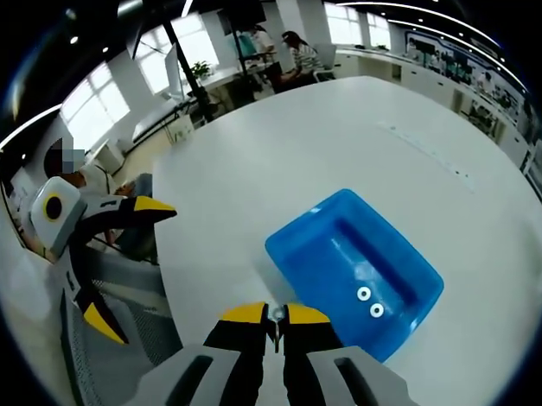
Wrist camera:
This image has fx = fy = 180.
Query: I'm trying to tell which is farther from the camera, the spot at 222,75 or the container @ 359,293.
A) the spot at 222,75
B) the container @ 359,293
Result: A
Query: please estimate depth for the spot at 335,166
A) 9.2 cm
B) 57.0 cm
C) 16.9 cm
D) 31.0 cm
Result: D
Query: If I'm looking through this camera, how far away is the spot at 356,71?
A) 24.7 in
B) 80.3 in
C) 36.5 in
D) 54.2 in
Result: B
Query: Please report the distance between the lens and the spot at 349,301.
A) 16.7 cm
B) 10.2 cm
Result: A
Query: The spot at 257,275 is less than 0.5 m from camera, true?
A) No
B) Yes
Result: B
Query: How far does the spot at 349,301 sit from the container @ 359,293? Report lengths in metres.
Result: 0.015 m
